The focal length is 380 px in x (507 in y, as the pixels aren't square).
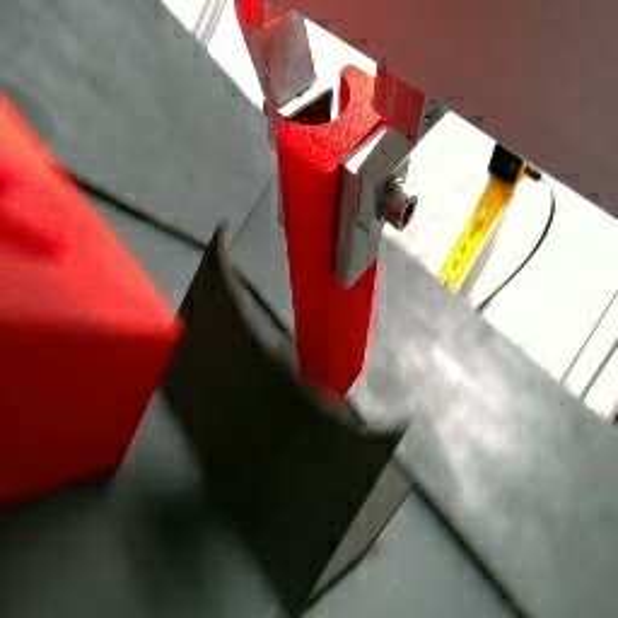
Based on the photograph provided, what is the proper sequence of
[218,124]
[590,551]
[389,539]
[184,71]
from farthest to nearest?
[218,124], [184,71], [590,551], [389,539]

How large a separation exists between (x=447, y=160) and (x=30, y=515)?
0.610 meters

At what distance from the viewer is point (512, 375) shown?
40.9 cm

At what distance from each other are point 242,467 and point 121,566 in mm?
58

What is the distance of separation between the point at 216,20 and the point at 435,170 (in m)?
0.652

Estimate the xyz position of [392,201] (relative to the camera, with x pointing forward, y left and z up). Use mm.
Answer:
(106, -25, 23)

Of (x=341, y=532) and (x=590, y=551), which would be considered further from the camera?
(x=590, y=551)

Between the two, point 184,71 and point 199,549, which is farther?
point 184,71

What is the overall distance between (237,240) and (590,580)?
451 mm

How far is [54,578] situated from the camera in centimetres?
10.3

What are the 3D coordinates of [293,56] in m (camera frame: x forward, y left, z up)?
(0.113, 0.003, 0.058)

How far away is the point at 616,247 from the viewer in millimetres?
484

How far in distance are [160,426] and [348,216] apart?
4.85 inches

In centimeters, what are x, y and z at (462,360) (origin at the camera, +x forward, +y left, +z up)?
(41.6, -17.7, -4.1)

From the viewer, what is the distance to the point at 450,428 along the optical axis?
37.0 centimetres

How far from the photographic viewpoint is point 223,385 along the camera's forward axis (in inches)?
6.99

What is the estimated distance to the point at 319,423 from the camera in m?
0.150

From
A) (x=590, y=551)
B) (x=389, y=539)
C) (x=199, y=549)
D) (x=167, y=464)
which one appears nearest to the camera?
(x=199, y=549)

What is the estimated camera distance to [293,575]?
14.7 centimetres

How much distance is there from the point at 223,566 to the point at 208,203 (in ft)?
1.262

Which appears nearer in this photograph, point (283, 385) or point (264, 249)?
point (283, 385)

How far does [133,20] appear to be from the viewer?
1.307 ft

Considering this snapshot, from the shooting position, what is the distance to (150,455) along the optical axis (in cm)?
16.1
